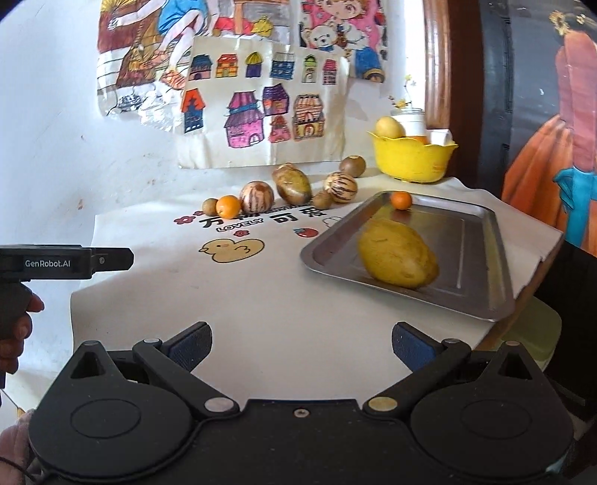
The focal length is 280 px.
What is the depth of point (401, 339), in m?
0.109
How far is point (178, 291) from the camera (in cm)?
23.2
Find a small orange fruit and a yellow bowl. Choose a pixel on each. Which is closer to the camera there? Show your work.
Small orange fruit: at (227, 206), depth ≈ 36.3 cm
Yellow bowl: at (405, 159), depth ≈ 52.1 cm
Comparison: 36.3 < 52.1
Closer to the camera: small orange fruit
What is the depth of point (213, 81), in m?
0.409
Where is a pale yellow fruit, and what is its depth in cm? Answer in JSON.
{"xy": [386, 127], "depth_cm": 50.2}
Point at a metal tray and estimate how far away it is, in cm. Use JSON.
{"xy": [473, 285], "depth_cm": 23.1}
